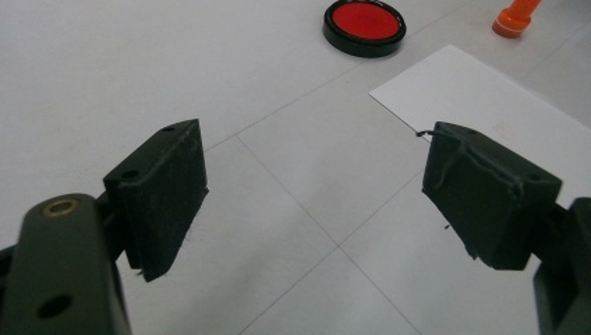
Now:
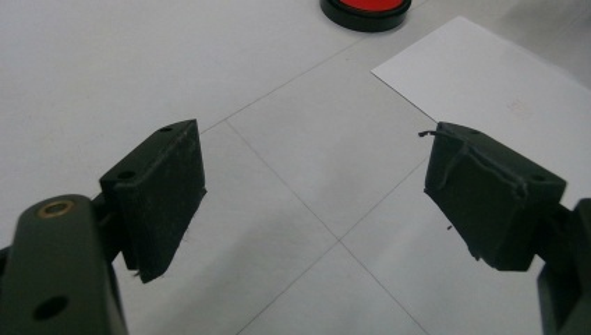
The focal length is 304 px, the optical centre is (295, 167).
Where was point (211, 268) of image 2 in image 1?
[221, 269]
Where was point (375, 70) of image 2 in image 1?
[373, 92]
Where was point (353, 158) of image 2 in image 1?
[352, 171]
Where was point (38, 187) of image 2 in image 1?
[63, 192]
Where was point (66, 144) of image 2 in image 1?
[89, 154]
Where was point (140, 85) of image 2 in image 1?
[157, 102]
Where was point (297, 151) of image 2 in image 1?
[301, 164]
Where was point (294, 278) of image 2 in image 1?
[298, 279]
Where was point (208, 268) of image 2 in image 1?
[218, 269]
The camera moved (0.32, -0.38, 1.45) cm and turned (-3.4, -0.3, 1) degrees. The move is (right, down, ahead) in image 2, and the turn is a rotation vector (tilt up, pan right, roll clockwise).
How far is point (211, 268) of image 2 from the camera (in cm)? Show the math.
In image 1: (221, 269)
Lens distortion: small
Without the rotation = (221, 269) rotated by (3.4, 0.3, -1) degrees = (226, 250)
Disparity in y = 250 - 268 = -18 px
Pixels from centre = 250 - 167 = 83 px
Depth = (focal length × move down - pixels from centre × move ahead) / disparity = (304 × (-0.38) - 83 × 1.45) / (-18) = (-115.52 - 120.35) / (-18) = -235.87 / (-18) = 13.1 cm
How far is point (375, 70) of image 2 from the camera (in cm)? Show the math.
In image 1: (373, 92)
Lens distortion: small
Without the rotation = (373, 92) rotated by (3.4, 0.3, -1) degrees = (375, 71)
Disparity in y = 71 - 70 = 1 px, too small to triangulate
Depth ≈ 20.1 cm
